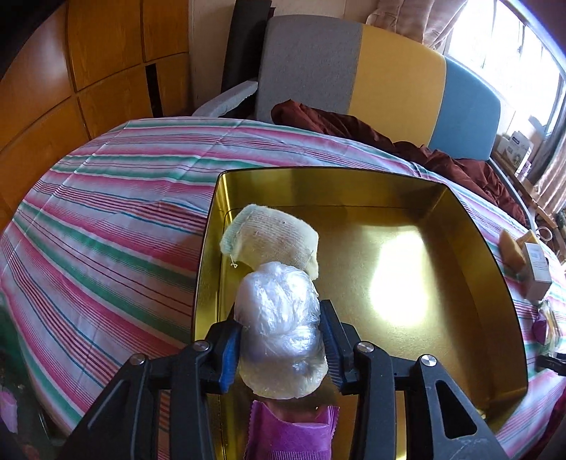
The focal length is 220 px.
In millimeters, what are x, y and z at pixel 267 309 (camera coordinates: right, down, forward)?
(-6, 28, 96)

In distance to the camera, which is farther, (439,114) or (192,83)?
(192,83)

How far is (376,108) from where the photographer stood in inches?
26.19

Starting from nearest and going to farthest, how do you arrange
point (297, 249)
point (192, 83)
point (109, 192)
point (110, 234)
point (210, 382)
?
1. point (210, 382)
2. point (297, 249)
3. point (110, 234)
4. point (109, 192)
5. point (192, 83)

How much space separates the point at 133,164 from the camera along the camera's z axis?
28.8 cm

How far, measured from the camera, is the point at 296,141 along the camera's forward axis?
0.33m

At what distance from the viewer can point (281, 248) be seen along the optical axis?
15.6cm

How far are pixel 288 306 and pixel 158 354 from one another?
0.402ft

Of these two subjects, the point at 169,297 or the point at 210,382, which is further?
the point at 169,297

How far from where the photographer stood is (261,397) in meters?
0.13

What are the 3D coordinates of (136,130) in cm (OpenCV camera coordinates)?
(-34.2, -27.5, 37.4)

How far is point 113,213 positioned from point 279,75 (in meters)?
0.80

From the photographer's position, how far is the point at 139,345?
13.9 centimetres

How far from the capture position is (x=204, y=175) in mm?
266

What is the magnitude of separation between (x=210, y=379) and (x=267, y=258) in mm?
101

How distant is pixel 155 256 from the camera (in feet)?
0.63

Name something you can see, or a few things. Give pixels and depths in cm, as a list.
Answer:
- soft cream knitted roll (271, 241): 15.8 cm
- shiny gold tray (407, 283): 18.6 cm

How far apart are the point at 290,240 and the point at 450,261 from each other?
20.5cm
